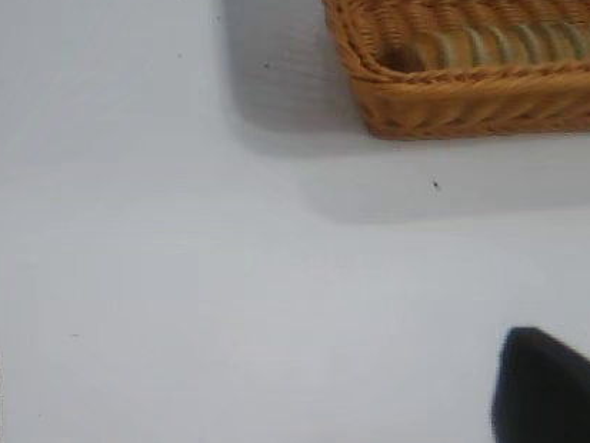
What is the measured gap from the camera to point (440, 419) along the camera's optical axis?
380mm

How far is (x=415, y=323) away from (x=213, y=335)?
0.111 metres

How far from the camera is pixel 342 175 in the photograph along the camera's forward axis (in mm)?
477

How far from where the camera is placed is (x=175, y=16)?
57.3 cm

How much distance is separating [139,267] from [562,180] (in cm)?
27.0

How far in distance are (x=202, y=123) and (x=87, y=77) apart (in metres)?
0.097

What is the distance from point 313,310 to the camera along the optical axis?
416 millimetres

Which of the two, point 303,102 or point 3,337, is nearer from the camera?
point 3,337

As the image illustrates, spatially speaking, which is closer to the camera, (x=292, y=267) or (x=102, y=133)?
(x=292, y=267)

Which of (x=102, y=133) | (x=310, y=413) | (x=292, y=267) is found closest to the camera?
(x=310, y=413)

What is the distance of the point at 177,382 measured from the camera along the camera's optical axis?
1.272ft

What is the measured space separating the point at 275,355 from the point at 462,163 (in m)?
0.183

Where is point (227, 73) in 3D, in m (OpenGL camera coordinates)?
(-0.049, 0.108, -0.537)

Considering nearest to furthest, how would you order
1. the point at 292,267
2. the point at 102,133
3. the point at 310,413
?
the point at 310,413, the point at 292,267, the point at 102,133

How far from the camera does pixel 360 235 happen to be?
449 mm

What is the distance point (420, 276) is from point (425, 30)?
212mm

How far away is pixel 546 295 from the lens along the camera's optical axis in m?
0.428

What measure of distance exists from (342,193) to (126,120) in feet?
0.519

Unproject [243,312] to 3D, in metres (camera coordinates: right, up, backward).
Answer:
(-0.029, -0.051, -0.414)

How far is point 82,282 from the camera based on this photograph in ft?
1.389

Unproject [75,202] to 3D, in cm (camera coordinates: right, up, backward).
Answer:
(-13.9, 1.2, -45.9)

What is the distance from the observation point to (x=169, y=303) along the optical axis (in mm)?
416

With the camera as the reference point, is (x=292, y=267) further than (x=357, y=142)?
No
